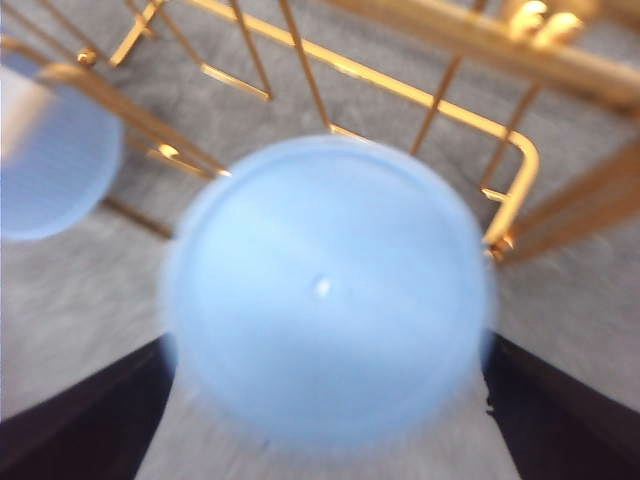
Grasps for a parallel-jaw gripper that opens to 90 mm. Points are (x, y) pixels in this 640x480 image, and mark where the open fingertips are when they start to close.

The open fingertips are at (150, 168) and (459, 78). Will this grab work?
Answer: No

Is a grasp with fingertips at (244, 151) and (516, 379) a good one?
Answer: Yes

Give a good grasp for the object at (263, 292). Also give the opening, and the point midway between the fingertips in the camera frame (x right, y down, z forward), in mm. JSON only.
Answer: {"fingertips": [[282, 454], [394, 141]], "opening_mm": 83, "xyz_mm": [3, 13, 114]}

